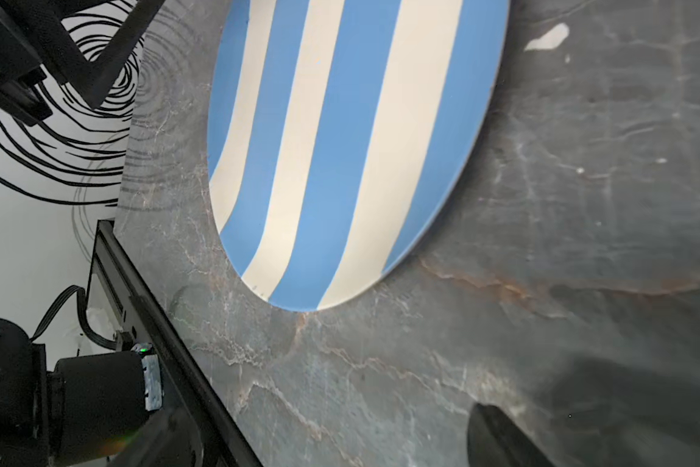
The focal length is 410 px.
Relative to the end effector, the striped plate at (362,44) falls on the right.
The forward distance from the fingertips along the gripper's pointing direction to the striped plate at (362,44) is 12 cm.
